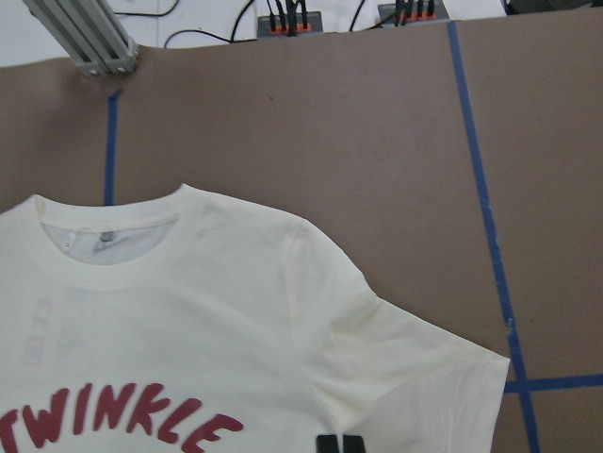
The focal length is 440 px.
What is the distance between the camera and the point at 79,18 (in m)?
0.429

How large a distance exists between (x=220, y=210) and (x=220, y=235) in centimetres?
2.7

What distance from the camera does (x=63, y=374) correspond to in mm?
420

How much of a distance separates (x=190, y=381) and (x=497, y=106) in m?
0.430

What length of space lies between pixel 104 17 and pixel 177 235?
230 millimetres

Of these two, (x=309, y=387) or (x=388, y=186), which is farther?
(x=388, y=186)

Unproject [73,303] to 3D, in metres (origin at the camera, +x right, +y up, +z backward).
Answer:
(-0.232, -0.079, -0.441)

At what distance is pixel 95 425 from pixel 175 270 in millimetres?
159

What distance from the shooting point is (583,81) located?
1.577ft

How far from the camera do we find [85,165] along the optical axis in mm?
486

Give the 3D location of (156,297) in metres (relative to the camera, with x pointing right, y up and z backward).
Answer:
(-0.147, -0.073, -0.439)

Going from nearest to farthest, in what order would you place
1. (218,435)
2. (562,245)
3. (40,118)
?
1. (218,435)
2. (562,245)
3. (40,118)

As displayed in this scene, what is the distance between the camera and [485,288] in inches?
16.71

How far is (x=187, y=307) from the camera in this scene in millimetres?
435

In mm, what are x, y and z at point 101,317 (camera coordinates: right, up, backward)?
(-201, -92, -436)

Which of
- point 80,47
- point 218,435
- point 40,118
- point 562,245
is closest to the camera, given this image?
point 218,435

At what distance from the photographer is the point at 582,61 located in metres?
0.488

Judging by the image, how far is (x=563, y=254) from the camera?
430mm

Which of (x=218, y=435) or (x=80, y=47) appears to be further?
(x=80, y=47)

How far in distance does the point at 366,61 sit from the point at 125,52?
27.1 cm

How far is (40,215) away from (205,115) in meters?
0.208

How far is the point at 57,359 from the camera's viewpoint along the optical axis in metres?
0.425
